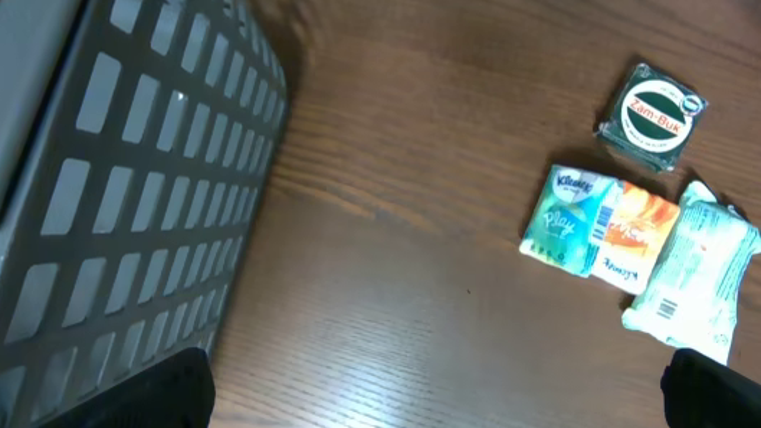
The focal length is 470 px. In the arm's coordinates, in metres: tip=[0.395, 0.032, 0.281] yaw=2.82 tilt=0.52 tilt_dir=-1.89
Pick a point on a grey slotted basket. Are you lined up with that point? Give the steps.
Grey slotted basket: pixel (108, 252)
Going straight down, the gripper lands at: (432, 275)
Offset right in the picture ≈ -0.132 m
Offset up in the picture ≈ 0.022 m
Picture right, in the arm's axes = (cos(yaw), sin(yaw)) = (cos(2.82), sin(2.82)) = (-0.949, 0.316)
Picture up, in the arm's axes = (-sin(yaw), cos(yaw)) = (-0.316, -0.949)
Move = offset right × picture right + offset up × picture up = -0.132 × (-0.949, 0.316) + 0.022 × (-0.316, -0.949) = (0.118, -0.063) m
Goal = tip + move = (0.395, 0.032) + (0.118, -0.063) = (0.513, -0.031) m
Length of the move = √(0.118² + (-0.063)²) = 0.134 m
Lined up (within 0.02 m)? 0.134 ≥ 0.02, so no
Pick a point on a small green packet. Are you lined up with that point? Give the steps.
Small green packet: pixel (658, 108)
Going straight down, the gripper lands at: (432, 275)
Offset right in the picture ≈ 0.172 m
Offset up in the picture ≈ 0.131 m
Picture right, in the arm's axes = (cos(yaw), sin(yaw)) = (cos(2.82), sin(2.82)) = (-0.949, 0.316)
Picture up, in the arm's axes = (-sin(yaw), cos(yaw)) = (-0.316, -0.949)
Move = offset right × picture right + offset up × picture up = 0.172 × (-0.949, 0.316) + 0.131 × (-0.316, -0.949) = (-0.205, -0.070) m
Goal = tip + move = (0.395, 0.032) + (-0.205, -0.070) = (0.190, -0.038) m
Length of the move = √((-0.205)² + (-0.070)²) = 0.217 m
Lined up (within 0.02 m)? 0.217 ≥ 0.02, so no
